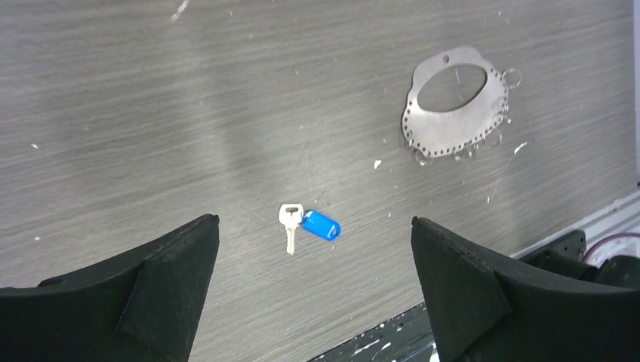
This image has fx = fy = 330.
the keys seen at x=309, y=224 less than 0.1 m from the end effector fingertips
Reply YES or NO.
NO
